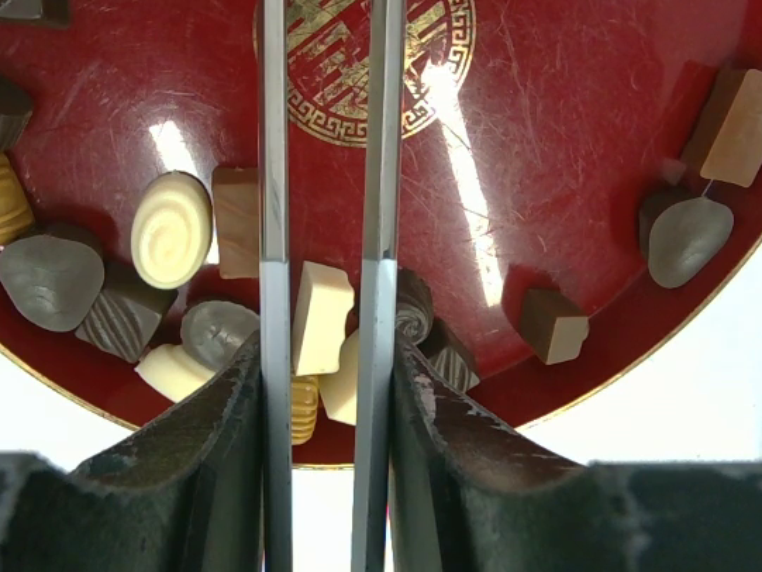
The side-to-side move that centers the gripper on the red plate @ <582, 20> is 8.2 cm right.
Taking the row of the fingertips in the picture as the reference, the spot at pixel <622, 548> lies below it.
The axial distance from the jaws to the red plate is 10.3 cm.
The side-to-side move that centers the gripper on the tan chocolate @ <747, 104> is 13.6 cm right.
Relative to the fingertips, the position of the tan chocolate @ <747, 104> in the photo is higher.
